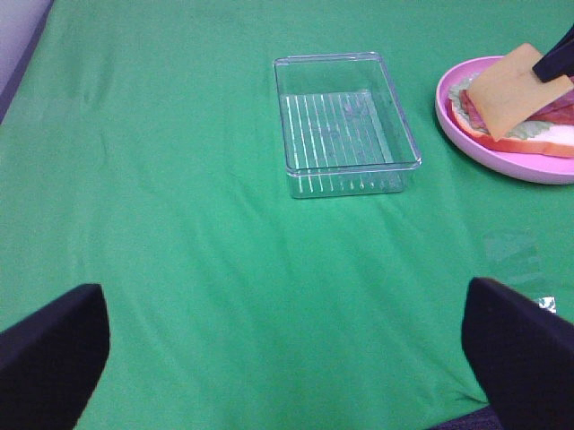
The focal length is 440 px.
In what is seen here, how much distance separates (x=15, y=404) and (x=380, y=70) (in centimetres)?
52.4

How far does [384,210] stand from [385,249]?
0.158 feet

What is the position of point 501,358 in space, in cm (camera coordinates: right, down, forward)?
(5.0, 3.8, 10.4)

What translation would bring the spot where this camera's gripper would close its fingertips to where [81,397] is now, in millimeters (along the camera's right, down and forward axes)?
(-48, 16, -15)

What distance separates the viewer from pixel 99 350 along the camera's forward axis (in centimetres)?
11.5

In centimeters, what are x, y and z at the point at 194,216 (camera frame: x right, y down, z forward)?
(-9.2, 2.1, 44.5)

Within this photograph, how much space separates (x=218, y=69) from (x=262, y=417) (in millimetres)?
439

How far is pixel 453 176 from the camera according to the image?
0.484m

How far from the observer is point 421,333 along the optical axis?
37.0 centimetres

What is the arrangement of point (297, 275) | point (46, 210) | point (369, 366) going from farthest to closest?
1. point (46, 210)
2. point (297, 275)
3. point (369, 366)

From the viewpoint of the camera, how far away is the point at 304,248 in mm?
422

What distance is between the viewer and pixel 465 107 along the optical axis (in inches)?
20.25

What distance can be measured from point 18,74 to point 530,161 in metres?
0.642

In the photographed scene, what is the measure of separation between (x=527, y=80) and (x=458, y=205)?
0.486 ft

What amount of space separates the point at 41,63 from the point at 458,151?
552mm

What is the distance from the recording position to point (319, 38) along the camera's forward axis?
65.4 centimetres

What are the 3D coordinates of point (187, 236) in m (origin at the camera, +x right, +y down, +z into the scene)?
(-0.094, 0.040, 0.430)

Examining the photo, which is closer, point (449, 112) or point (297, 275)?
point (297, 275)

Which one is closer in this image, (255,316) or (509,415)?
(509,415)

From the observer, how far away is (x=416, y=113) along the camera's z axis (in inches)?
21.64

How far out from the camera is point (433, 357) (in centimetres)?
35.8

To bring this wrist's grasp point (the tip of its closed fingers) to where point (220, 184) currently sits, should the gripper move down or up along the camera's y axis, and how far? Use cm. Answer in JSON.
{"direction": "up", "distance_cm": 4.4}

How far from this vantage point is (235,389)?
0.341 metres

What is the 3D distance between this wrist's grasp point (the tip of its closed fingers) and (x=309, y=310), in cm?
27.1

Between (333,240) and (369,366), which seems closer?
(369,366)

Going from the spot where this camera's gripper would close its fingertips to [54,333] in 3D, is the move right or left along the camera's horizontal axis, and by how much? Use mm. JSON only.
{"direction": "left", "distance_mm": 49}

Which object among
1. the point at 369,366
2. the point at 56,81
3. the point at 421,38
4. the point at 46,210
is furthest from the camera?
the point at 421,38
